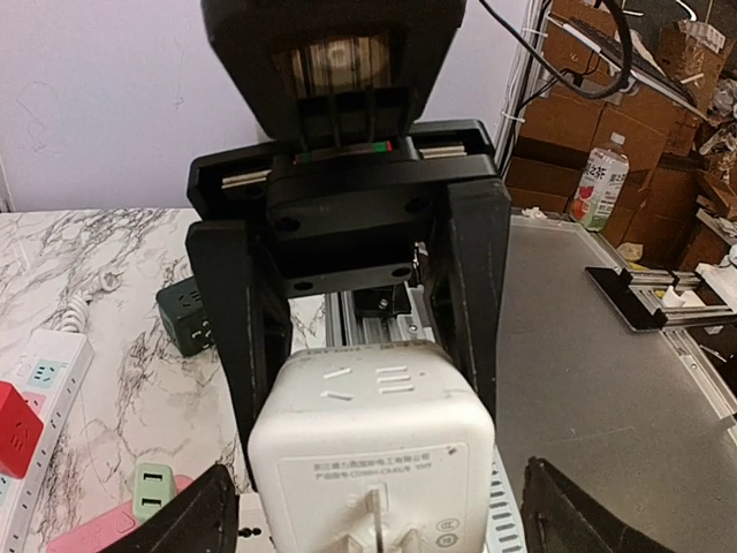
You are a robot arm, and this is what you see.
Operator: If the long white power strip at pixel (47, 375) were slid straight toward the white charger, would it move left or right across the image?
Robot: right
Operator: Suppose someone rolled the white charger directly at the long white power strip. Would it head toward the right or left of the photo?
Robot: left
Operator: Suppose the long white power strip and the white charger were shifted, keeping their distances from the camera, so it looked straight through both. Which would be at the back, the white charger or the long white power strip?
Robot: the long white power strip
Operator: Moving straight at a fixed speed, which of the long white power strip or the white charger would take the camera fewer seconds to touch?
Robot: the white charger
